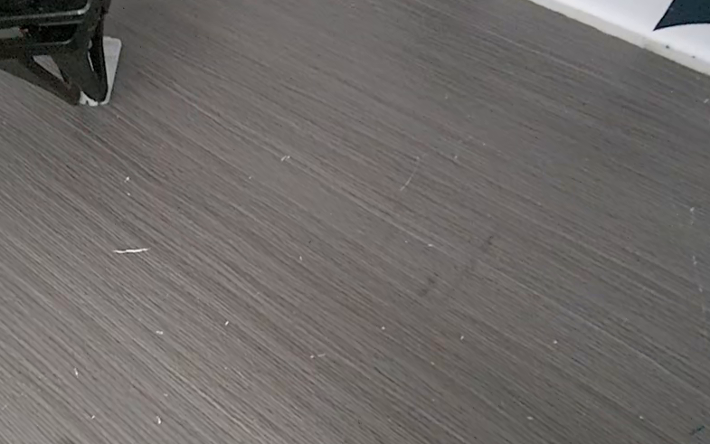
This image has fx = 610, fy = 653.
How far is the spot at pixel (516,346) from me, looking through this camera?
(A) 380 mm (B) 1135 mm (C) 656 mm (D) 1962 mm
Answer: A
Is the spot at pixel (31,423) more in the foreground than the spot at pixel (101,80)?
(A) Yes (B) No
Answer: A
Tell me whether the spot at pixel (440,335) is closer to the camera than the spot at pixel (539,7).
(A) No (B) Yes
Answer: B
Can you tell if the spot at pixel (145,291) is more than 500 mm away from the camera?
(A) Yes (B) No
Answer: B
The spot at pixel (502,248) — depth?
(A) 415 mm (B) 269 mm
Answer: A
